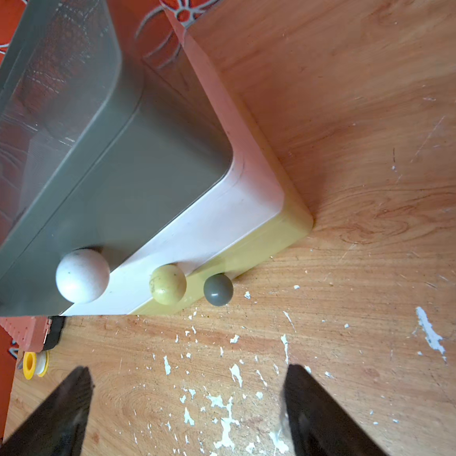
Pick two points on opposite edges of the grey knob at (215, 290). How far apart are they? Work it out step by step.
Physical size: about 2.8 cm
Edge pixels: (204, 293), (233, 287)
Apparent size = sqrt((233 - 204)^2 + (293 - 287)^2) = 30 px
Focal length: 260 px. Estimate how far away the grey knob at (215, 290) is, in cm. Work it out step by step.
Depth = focal length * physical size / apparent size = 260 * 2.8 / 30 = 24.3 cm
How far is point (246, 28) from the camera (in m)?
0.35
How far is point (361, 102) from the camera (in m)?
0.24
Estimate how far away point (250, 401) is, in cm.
25.4
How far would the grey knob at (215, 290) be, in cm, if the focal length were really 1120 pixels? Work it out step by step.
Depth = focal length * physical size / apparent size = 1120 * 2.8 / 30 = 104.5 cm
